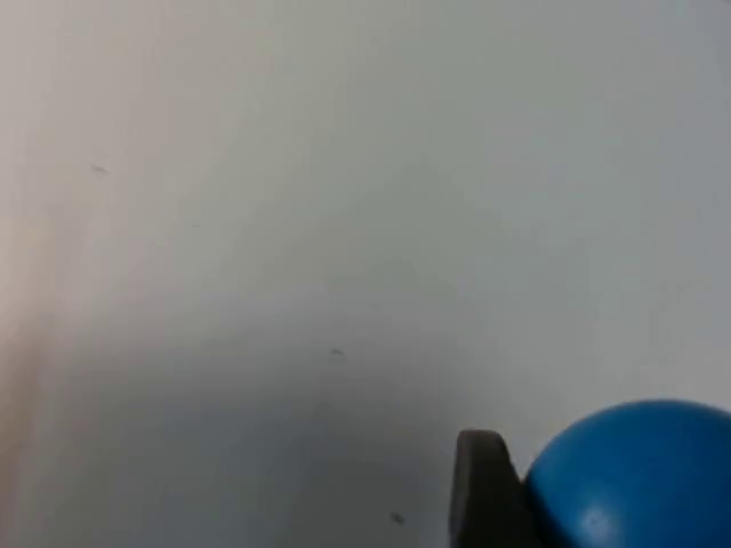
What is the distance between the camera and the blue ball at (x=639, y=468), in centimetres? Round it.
9 centimetres

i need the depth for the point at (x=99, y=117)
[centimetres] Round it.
40 centimetres

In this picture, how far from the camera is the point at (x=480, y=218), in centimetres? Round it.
38 centimetres

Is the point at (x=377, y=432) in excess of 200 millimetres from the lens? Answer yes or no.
yes

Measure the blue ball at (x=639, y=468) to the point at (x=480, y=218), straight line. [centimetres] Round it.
30 centimetres

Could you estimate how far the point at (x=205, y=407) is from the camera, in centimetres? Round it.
36 centimetres

